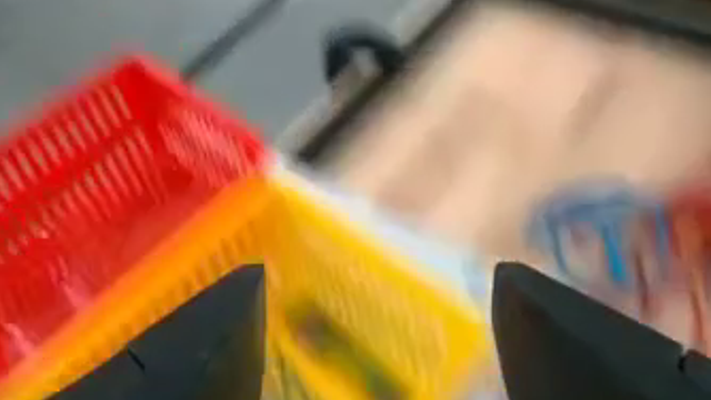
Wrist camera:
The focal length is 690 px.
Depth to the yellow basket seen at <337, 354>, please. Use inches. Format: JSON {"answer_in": 10.8}
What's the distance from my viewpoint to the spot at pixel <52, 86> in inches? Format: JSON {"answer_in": 81.2}
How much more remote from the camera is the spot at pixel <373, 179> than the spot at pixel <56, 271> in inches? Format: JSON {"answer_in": 7.1}
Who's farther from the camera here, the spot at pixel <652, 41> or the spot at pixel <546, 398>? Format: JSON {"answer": "spot at pixel <652, 41>"}
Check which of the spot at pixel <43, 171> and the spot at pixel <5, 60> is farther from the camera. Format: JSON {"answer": "spot at pixel <5, 60>"}
